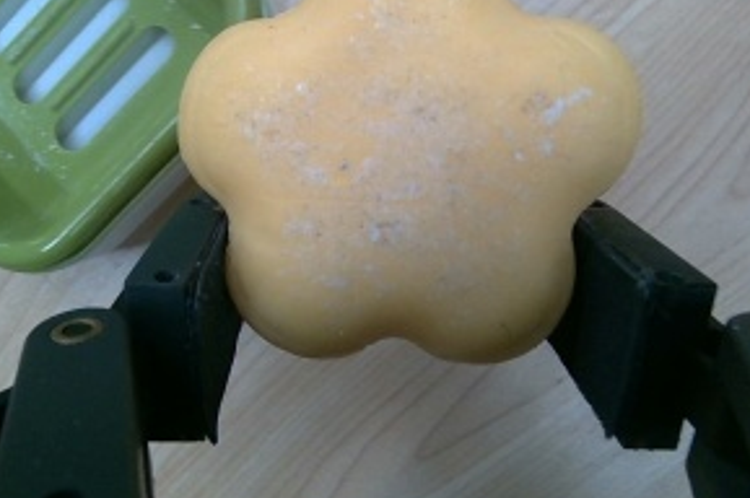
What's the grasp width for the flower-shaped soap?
The flower-shaped soap: about 0.061 meters.
